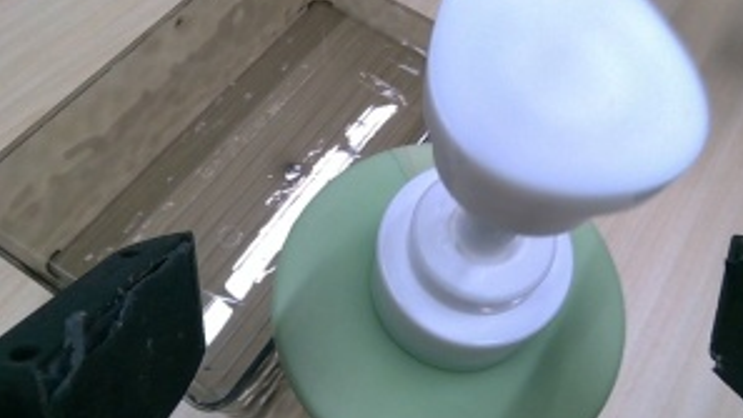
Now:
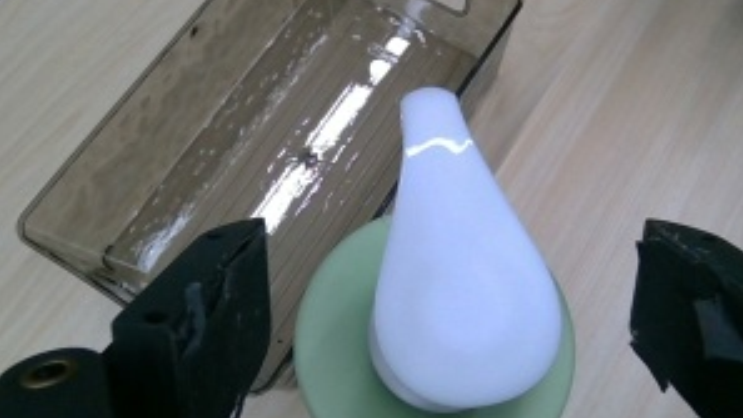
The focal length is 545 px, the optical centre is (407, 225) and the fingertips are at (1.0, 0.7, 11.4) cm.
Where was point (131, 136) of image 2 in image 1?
[98, 126]
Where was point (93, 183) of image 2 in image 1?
[48, 173]
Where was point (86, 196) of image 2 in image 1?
[38, 186]
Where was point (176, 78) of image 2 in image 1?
[154, 72]
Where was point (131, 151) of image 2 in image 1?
[96, 142]
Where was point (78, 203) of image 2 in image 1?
[28, 193]
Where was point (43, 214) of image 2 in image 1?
out of view
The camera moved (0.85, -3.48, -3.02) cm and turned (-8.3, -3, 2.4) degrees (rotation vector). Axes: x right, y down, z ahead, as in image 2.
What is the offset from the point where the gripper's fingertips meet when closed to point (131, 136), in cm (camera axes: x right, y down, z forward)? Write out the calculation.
In image 1: (98, 126)
Lens distortion: small
With the camera's turn undone = (98, 126) rotated by (8.3, 3, -2.4) degrees = (119, 59)
Shift in y = 59 - 136 = -77 px
Pixels from centre = 59 - 225 = -166 px
Depth = (focal length * move down - pixels from centre * move ahead) / shift = (545 * (-3.48) - (-166) * (-3.02)) / (-77) = (-1896.6 - 501.32) / (-77) = -2397.92 / (-77) = 31.1 cm
Right of the camera = (x - centre x) * depth / focal length = (131 - 407) * 31.1 / 545 = -15.7 cm
Down from the camera = (y - centre y) * depth / focal length = (136 - 225) * 31.1 / 545 = -5.1 cm
From the fingertips = (right, down, depth) - fingertips = (-15.7, -5.1, 31.1) - (1.0, 0.7, 11.4) = (-16.7, -5.8, 19.7) cm
Between the fingers? no
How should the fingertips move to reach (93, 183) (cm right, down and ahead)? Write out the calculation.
In image 1: (48, 173)
Lens distortion: small
With the camera's turn undone = (48, 173) rotated by (8.3, 3, -2.4) degrees = (77, 109)
Shift in y = 109 - 183 = -74 px
Pixels from centre = 109 - 225 = -116 px
Depth = (focal length * move down - pixels from centre * move ahead) / shift = (545 * (-3.48) - (-116) * (-3.02)) / (-74) = (-1896.6 - 350.32) / (-74) = -2246.92 / (-74) = 30.4 cm
Right of the camera ~ -17.7 cm
Down from the camera ~ -2.3 cm
From the fingertips = (right, down, depth) - fingertips = (-17.7, -2.3, 30.4) - (1.0, 0.7, 11.4) = (-18.7, -3.0, 19.0) cm
Between the fingers? no
